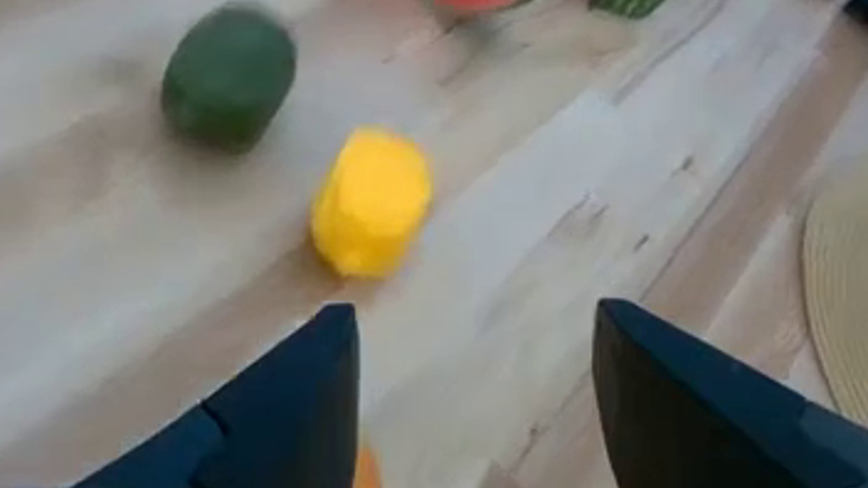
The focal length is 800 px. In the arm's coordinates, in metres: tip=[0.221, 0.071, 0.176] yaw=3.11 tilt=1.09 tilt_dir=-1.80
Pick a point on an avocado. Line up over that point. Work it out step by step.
Avocado: at (233, 60)
Where the gripper would land: below the picture
Gap right in the picture ≈ -0.036 m
Gap up in the picture ≈ 0.206 m
Picture right, in the arm's axes = (cos(yaw), sin(yaw)) = (cos(3.11), sin(3.11)) = (-1.000, 0.032)
Picture up, in the arm's axes = (-sin(yaw), cos(yaw)) = (-0.032, -1.000)
Move = gap right * picture right + gap up * picture up = -0.036 * (-1.000, 0.032) + 0.206 * (-0.032, -1.000) = (0.029, -0.207) m
Goal = tip + move = (0.221, 0.071) + (0.029, -0.207) = (0.250, -0.136) m
Distance to move = sqrt(0.029^2 + (-0.207)^2) = 0.209 m
Lined up already (within 0.02 m)? 0.209 >= 0.02, so no
